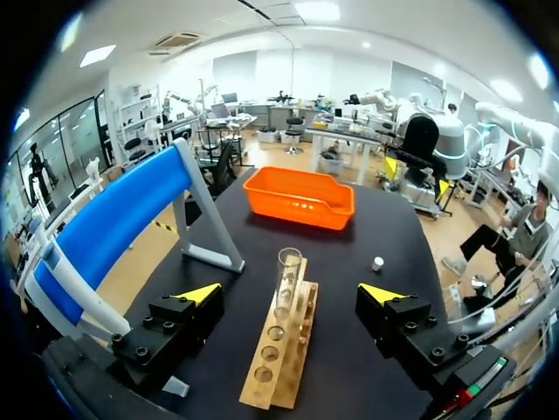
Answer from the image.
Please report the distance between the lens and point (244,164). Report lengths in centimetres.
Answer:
271.1 cm
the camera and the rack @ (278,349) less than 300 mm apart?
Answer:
Yes
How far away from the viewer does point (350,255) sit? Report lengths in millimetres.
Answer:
423 mm
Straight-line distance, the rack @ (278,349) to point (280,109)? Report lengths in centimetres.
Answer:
415.6 cm
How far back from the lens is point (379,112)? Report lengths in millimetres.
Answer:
1373 mm
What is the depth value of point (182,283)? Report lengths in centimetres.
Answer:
33.7 cm
